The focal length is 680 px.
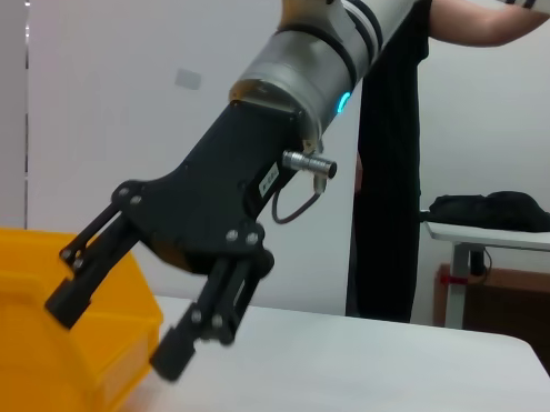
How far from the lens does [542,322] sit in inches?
94.60

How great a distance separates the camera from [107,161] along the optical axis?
81.8 centimetres

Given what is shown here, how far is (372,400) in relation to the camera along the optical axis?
543 mm

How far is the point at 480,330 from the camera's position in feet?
7.87

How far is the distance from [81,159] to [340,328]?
37.0cm

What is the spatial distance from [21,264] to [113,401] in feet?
0.50

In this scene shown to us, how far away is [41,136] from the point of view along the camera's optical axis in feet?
2.70

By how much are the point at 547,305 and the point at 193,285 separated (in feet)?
6.27

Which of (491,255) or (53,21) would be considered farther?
(491,255)

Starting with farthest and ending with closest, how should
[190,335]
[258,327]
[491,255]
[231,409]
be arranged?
[491,255]
[258,327]
[231,409]
[190,335]

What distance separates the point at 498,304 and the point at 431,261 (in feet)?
1.23

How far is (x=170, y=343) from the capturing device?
317mm

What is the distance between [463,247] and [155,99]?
1.59 m

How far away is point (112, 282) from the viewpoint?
0.52 metres

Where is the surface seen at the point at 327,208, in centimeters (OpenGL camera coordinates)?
(6.2, -0.3, -79.9)

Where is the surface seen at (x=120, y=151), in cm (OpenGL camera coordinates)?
(-18.6, 6.6, -81.5)

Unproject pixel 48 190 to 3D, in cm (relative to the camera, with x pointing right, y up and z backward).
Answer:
(-27.8, 1.9, -83.0)

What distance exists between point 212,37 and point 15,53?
23.0 centimetres

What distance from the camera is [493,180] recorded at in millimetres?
2620

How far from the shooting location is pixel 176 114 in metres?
0.80

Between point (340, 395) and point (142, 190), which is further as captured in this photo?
point (340, 395)

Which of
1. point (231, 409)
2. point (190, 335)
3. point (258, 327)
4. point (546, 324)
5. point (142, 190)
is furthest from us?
point (546, 324)
